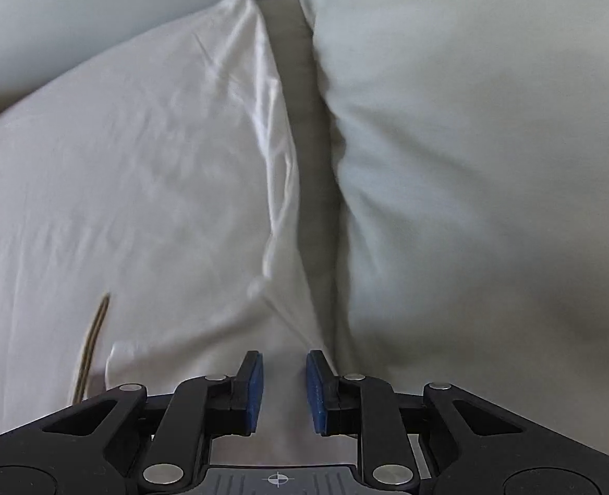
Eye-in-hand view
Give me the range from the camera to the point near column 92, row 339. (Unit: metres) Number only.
0.144
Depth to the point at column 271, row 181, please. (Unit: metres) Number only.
0.173
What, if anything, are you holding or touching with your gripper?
Nothing is clearly held; the fingers are open over the pale fabric, and I can't tell if they touch it.
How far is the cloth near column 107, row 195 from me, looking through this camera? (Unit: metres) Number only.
0.182
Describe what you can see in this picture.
A black gripper with blue-padded fingers is over pale, wrinkled fabric, with a light grey cushion-like surface on the right and a thin brownish strip at the lower left.
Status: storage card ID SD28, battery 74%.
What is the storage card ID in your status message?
SD28
